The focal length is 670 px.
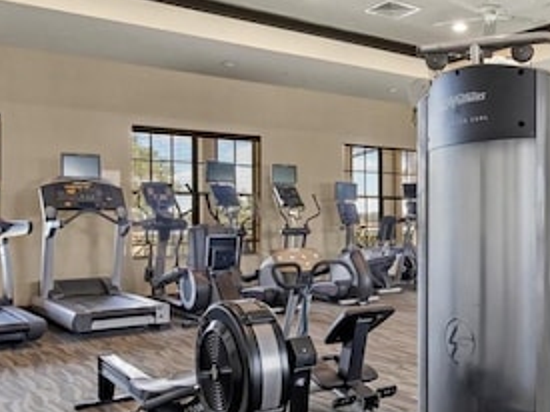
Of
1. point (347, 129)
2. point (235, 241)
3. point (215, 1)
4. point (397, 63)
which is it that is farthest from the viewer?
point (347, 129)

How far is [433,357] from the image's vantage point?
241cm

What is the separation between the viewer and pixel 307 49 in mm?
8537

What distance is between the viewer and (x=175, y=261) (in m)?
9.31

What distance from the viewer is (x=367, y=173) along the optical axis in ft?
37.8

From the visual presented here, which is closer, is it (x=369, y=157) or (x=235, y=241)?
(x=235, y=241)

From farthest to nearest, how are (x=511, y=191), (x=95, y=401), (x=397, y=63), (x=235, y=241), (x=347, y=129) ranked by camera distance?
(x=347, y=129), (x=397, y=63), (x=235, y=241), (x=95, y=401), (x=511, y=191)

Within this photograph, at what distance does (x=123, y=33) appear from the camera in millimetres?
7703

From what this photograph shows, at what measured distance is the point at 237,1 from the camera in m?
7.76

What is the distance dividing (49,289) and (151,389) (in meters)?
4.89

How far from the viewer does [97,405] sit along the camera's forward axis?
436 centimetres

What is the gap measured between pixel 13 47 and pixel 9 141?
1.09 meters

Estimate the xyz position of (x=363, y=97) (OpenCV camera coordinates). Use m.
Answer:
(1.47, -1.79, 10.95)

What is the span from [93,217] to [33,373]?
12.3ft

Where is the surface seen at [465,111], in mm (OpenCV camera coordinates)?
(657, -328, 2239)

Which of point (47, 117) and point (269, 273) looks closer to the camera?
point (269, 273)

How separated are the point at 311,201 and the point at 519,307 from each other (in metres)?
8.50

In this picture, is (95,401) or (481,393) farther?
(95,401)

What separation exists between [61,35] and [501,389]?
6.92 meters

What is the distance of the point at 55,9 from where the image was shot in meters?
7.00

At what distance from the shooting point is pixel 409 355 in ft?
17.9

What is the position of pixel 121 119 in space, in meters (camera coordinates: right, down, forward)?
(-1.91, -1.11, 9.18)

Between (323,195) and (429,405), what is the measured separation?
8.28 metres
